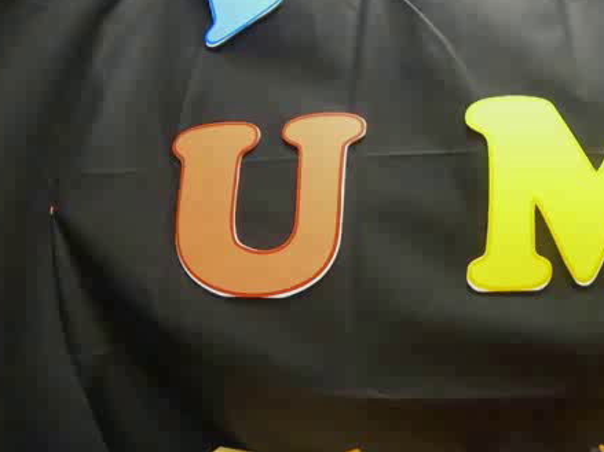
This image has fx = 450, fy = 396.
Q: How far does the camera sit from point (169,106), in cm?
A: 77.4 cm
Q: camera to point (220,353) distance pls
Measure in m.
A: 0.685 m
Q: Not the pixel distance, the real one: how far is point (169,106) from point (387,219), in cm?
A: 47.8 cm
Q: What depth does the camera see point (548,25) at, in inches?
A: 22.4 in
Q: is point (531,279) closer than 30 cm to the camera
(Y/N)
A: N
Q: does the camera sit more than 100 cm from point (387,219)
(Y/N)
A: N
